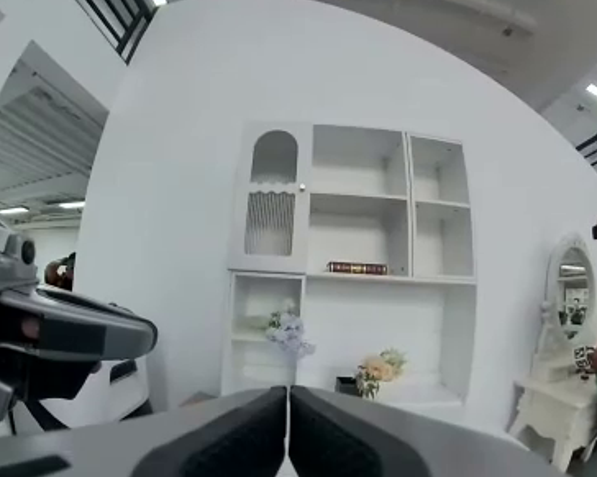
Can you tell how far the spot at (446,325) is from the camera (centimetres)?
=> ~104.5 cm.
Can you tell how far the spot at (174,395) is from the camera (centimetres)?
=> ~102.5 cm.
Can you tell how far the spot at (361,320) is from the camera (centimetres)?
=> ~109.5 cm.
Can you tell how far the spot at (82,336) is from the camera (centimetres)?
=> ~11.1 cm.
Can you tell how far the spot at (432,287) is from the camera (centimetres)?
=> ~111.3 cm.
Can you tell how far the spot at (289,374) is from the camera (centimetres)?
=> ~103.9 cm.
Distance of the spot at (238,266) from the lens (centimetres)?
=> ~90.4 cm.
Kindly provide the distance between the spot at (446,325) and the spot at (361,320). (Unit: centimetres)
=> ~42.2 cm.
